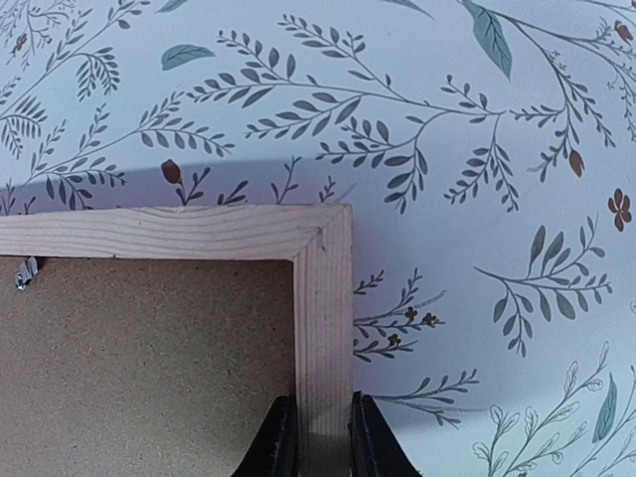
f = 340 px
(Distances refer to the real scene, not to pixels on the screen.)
Estimate the distance that separates point x=65, y=293 and point x=42, y=351. Round it.

Best guess: 0.03 meters.

Between point x=314, y=274 and point x=83, y=104, how far is it? Round it.

Straight line: 0.12 meters.

How far from the camera would you say point x=314, y=274 is? Round it.

About 0.09 meters from the camera.

Judging from the image, how far is point x=127, y=362 from point x=355, y=36? Round it.

Just about 0.14 meters.

Please tell me the depth of point x=42, y=351 as seen from the camera. Round it.

0.10 meters or so.

Can you tell how far point x=65, y=293 is from the camera? Round it.

It's about 0.10 meters away.

Is point x=127, y=362 nearer than 0.2 meters to the camera or not?

Yep.

please estimate depth for point x=355, y=36
Round it.

Its depth is about 0.11 meters.

